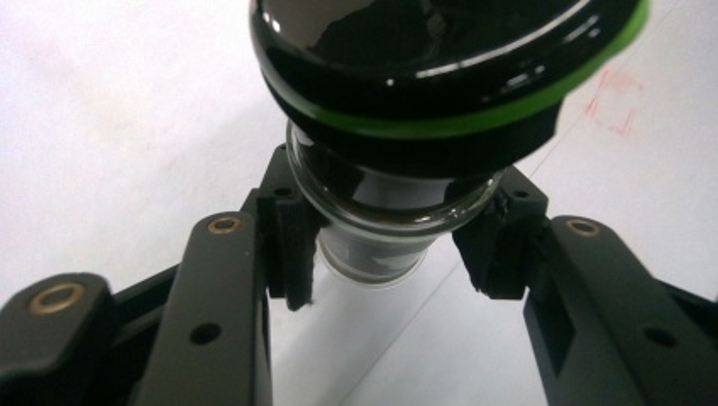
What's the spatial distance between the spot at (656,197) and the black lid near (424,58)? Answer: about 8.5 in
What margin of depth does the spot at (126,27) have over the black lid near (424,58)? Answer: about 7.2 in
How much more remote from the camera is the spot at (253,63) than the spot at (107,200)? Answer: about 1.6 in
What's the camera depth reading for the spot at (656,197)? Answer: about 7.8 in
Nearer to camera: the spot at (283,241), or the spot at (132,164)? Answer: the spot at (283,241)
How far away does the spot at (659,90) sit from the point where this was shot? Answer: about 9.1 in
What's the as-the-crow-flies distance from the spot at (283,241) to the spot at (107,200)? Answer: about 5.8 in
